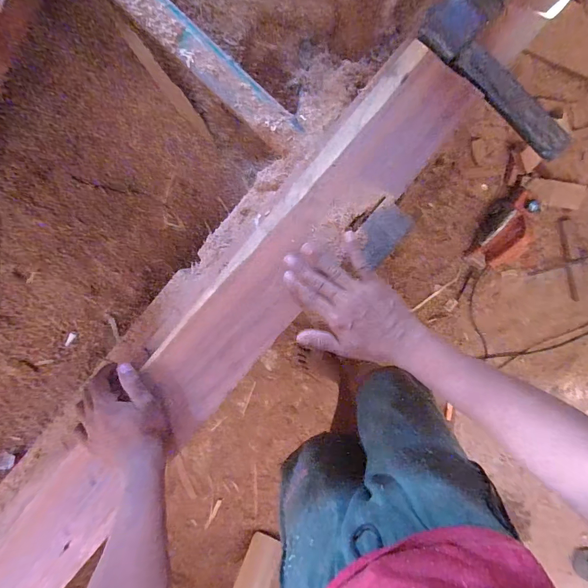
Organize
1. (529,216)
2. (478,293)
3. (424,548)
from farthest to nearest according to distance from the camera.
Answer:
1. (478,293)
2. (529,216)
3. (424,548)

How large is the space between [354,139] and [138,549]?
0.480m

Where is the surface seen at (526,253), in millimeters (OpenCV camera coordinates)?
(748, -132, 1154)

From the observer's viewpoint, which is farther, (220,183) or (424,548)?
(220,183)

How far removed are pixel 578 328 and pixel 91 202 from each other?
1.513 meters

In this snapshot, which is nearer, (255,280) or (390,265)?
(255,280)

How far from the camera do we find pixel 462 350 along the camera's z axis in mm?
1213

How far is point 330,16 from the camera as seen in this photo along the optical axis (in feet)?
2.365

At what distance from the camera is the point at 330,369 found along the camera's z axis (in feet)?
4.090

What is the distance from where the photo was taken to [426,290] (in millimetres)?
1204

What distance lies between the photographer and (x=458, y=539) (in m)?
0.431

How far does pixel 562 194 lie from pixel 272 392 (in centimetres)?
114.2

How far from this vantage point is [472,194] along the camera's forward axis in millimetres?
1142

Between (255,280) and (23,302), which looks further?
(23,302)

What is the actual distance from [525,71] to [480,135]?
9.16 inches

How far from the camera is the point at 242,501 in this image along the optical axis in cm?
130.8

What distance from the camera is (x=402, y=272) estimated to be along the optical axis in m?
1.185

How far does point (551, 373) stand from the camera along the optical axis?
4.045 ft

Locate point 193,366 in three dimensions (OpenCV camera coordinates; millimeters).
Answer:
(-127, 92, 494)

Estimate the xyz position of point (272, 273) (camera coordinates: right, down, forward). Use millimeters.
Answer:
(-26, -27, 481)

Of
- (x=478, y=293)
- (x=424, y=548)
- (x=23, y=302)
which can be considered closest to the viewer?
(x=424, y=548)

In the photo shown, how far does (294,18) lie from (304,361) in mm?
936

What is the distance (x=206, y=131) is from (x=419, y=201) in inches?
26.03
